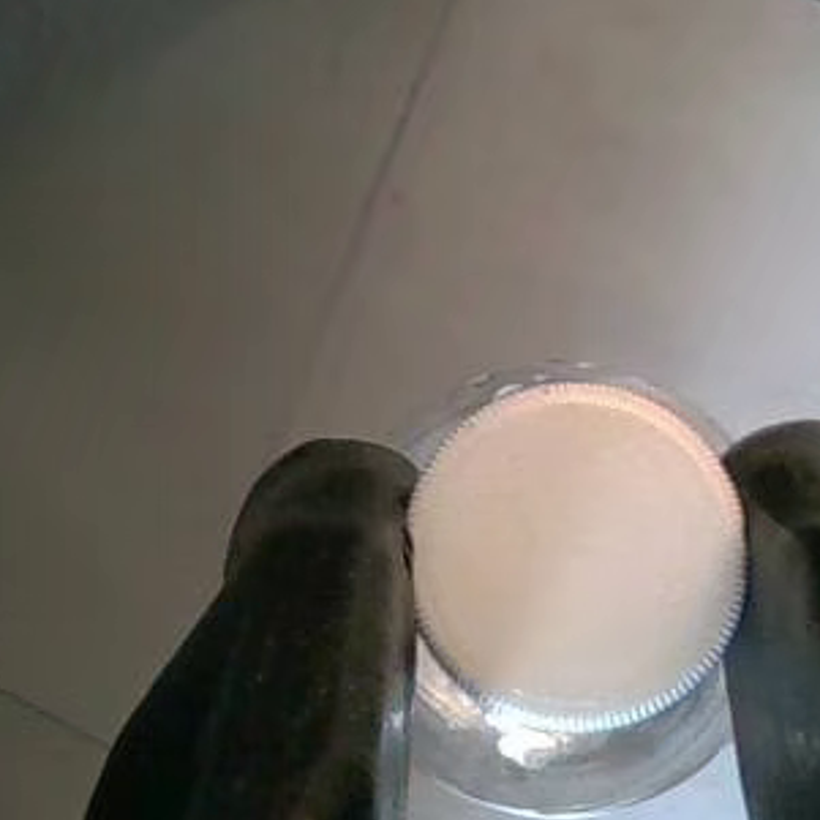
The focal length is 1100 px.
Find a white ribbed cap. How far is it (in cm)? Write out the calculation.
Position in the image: (578, 538)
Edge pixels: (565, 386), (592, 728)
Apparent span = sqrt((592 - 565)**2 + (728 - 386)**2) = 343 px
Real span ~ 2.8 cm
Distance from the camera = focal length * real span / apparent span = 1100 * 2.8 / 343 = 9.0 cm
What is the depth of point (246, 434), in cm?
67.7
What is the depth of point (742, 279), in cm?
59.6
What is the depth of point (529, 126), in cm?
61.5
